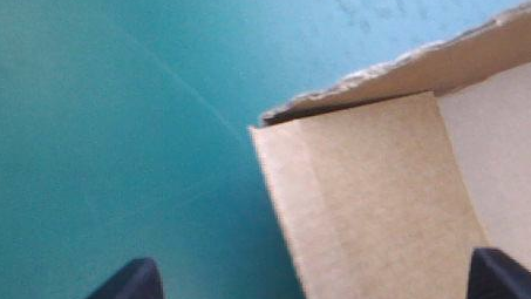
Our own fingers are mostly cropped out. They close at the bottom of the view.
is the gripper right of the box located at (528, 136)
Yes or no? No.
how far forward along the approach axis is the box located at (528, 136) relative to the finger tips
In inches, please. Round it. Roughly 6 in.
